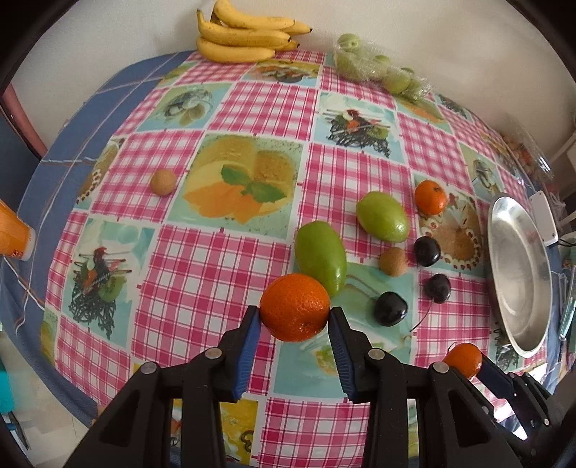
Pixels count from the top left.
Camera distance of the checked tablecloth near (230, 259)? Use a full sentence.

Looking through the camera, the checked tablecloth near (230, 259) is about 6.8 in away.

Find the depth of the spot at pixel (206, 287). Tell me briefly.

The spot at pixel (206, 287) sits 6.5 in from the camera.

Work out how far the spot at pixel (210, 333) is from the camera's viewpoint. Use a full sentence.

The spot at pixel (210, 333) appears at a camera distance of 6.0 in.

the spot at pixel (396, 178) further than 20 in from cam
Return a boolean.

false

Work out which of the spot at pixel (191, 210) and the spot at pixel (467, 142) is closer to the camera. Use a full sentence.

Of the spot at pixel (191, 210) and the spot at pixel (467, 142), the shallower in depth is the spot at pixel (191, 210).

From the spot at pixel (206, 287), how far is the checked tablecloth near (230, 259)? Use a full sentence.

As the crow flies, the spot at pixel (206, 287) to the checked tablecloth near (230, 259) is 1.2 in.

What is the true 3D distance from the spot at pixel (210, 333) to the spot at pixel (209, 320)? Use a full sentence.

Measured in 3D, the distance from the spot at pixel (210, 333) to the spot at pixel (209, 320) is 0.4 in.

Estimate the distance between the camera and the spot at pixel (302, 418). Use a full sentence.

The spot at pixel (302, 418) lies at roughly 5.3 in from the camera.

